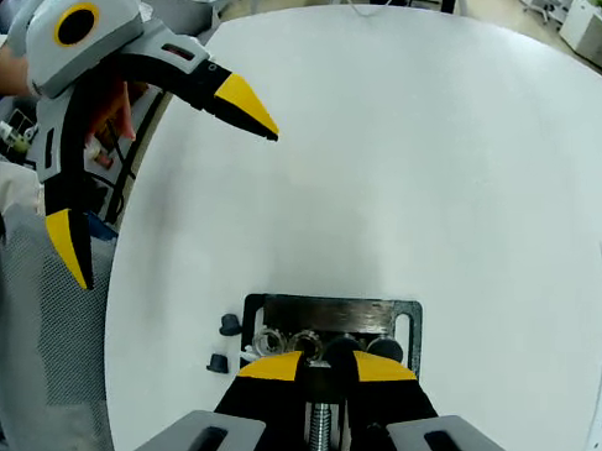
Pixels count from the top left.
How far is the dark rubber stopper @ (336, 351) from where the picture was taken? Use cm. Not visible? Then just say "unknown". 11.4
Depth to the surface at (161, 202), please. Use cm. 26.5
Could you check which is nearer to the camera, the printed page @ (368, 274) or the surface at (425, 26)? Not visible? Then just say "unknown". unknown
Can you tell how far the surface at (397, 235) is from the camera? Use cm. 20.5
